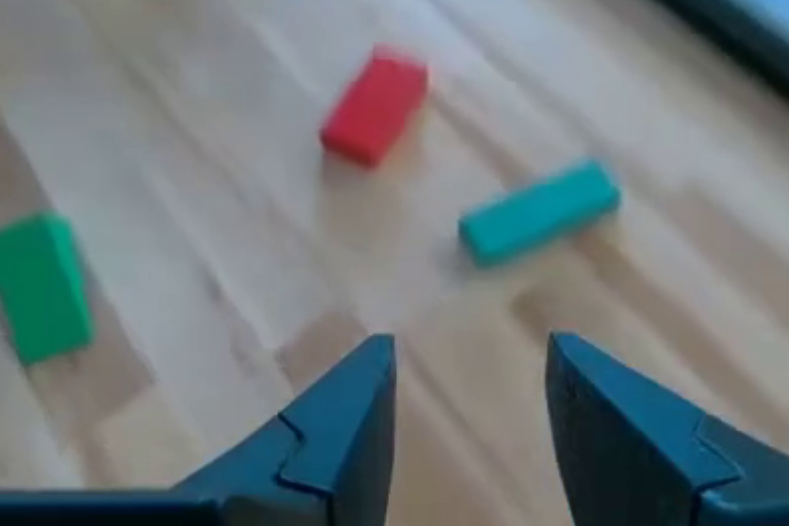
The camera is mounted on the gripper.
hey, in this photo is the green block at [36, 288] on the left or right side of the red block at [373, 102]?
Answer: left
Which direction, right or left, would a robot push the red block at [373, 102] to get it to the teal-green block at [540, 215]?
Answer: right
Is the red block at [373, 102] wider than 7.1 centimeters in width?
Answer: no
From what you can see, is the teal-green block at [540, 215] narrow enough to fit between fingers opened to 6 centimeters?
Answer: yes
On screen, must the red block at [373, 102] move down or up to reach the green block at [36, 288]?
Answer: down
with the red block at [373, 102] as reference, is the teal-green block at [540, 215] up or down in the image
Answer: down
